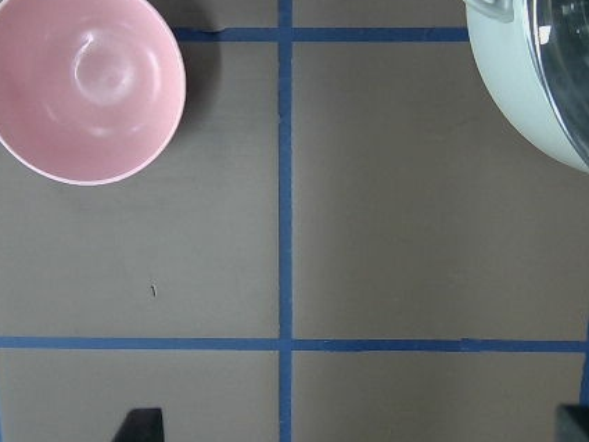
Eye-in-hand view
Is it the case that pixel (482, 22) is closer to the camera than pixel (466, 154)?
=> yes
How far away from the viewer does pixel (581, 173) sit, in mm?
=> about 464 millimeters
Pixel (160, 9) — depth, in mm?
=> about 446 millimeters
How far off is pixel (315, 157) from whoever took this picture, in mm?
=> about 469 millimeters
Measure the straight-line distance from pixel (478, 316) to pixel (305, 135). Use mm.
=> about 194 millimeters
